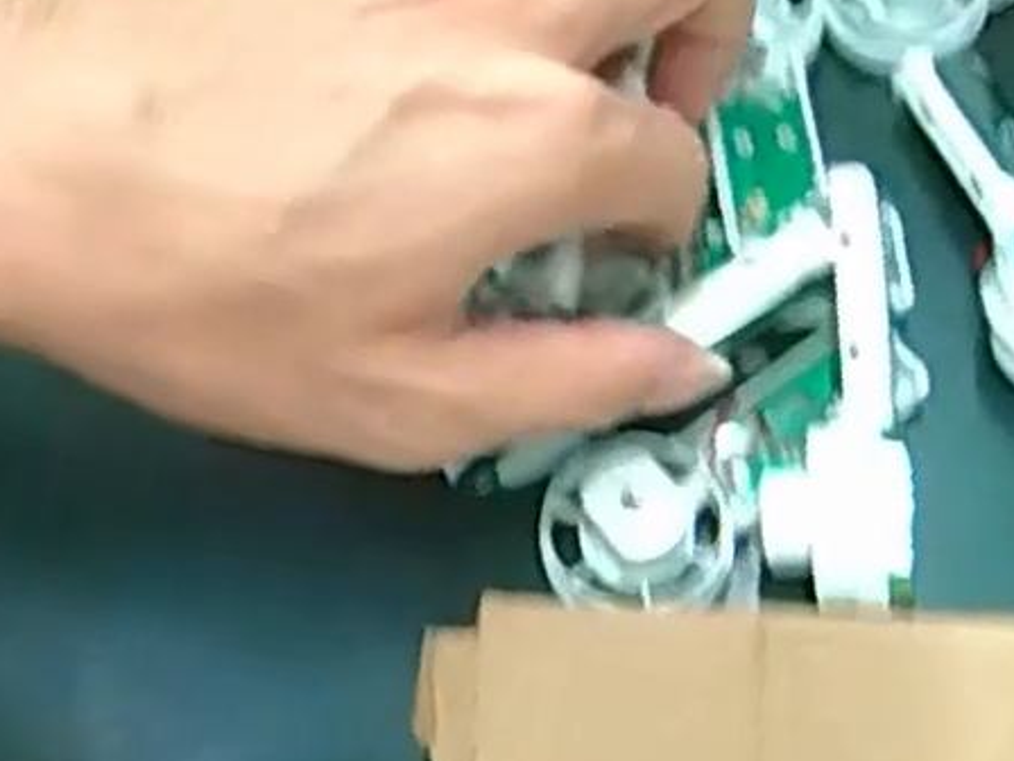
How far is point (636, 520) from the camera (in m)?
0.314
